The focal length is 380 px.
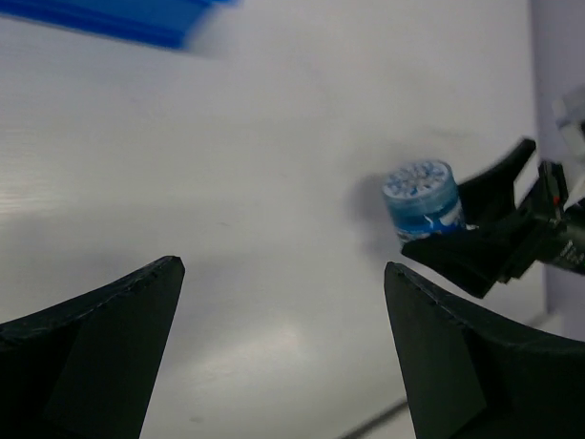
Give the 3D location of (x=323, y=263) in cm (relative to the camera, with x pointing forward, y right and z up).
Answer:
(38.1, 3.1, -4.5)

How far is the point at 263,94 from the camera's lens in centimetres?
34.6

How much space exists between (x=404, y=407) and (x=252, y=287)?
10.59 inches

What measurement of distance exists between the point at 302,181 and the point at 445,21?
0.355 metres

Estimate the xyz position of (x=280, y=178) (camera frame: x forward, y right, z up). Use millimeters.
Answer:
(354, -12, 38)

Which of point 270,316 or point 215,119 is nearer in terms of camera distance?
point 215,119

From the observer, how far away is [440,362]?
0.090 meters

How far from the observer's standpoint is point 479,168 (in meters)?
0.567

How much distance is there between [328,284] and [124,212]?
207 millimetres

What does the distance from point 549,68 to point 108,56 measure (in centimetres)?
82.4

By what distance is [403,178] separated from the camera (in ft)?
1.196

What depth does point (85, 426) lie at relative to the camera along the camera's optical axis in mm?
84

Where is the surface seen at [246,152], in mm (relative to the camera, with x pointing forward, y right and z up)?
(334, -41, 60)

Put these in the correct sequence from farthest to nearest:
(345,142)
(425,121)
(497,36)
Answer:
(497,36) → (425,121) → (345,142)

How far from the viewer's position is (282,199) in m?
0.354

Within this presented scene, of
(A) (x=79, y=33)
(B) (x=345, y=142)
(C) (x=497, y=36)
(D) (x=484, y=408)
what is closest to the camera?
(D) (x=484, y=408)

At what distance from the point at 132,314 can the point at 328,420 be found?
1.107 feet

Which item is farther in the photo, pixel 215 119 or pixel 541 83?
pixel 541 83

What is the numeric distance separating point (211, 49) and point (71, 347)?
294 millimetres

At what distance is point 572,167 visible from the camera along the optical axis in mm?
293

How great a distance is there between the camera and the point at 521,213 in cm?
28.5

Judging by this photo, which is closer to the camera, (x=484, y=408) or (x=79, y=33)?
(x=484, y=408)

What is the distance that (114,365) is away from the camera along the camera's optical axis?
0.318ft
